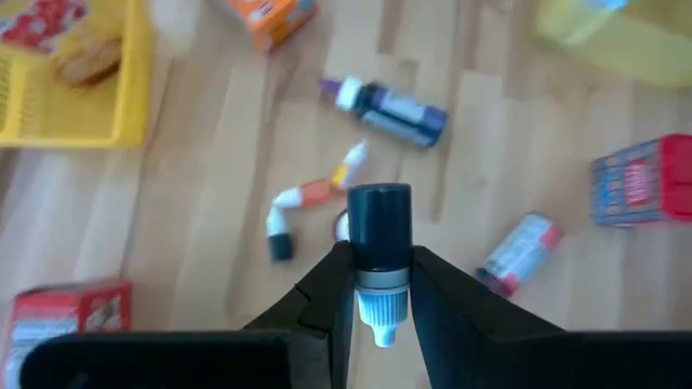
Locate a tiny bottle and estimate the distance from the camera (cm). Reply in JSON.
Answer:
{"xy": [380, 249], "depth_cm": 9.5}

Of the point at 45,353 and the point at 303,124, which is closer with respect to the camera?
the point at 45,353

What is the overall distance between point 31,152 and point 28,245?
8.3 centimetres

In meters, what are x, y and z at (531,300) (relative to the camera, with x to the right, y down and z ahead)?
(0.166, 0.095, 0.317)

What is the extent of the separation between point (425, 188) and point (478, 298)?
262 mm

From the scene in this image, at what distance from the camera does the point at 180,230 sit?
0.31 metres

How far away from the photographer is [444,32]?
1.150ft

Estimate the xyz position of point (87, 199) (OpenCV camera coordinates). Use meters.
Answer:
(-0.233, 0.002, 0.308)

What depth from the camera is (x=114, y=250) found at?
11.94 inches

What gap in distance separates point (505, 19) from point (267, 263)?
0.34 meters

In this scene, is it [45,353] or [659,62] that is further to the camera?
[659,62]

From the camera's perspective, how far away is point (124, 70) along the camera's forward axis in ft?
0.88

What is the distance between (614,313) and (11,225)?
0.55 m

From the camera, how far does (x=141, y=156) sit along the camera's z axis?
12.45 inches

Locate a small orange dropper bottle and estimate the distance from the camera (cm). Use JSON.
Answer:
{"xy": [314, 195], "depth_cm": 30.5}

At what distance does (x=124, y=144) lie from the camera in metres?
0.28

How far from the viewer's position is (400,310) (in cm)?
10.0

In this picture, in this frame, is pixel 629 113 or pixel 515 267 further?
pixel 629 113

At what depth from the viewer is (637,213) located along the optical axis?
11.19 inches
